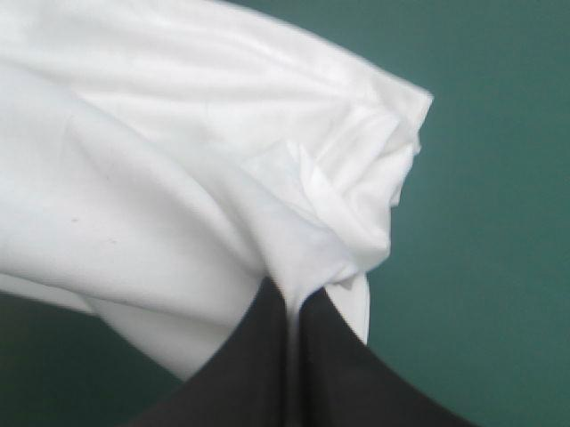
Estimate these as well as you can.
**Question:** Pixel (55, 33) — depth?
**Answer:** Roughly 23.1 centimeters

**Question:** Along the viewing direction, how far away is pixel (454, 221)?
**Answer:** Roughly 24.5 centimeters

**Question:** Where along the depth axis is pixel (313, 50), counting from the camera?
**Answer:** Roughly 24.4 centimeters

**Question:** How far off is pixel (55, 33) from pixel (426, 165)?
**Answer:** Roughly 21.1 centimeters

**Question:** What depth would a depth sensor at the camera report for pixel (518, 77)?
**Answer:** Roughly 25.6 centimeters

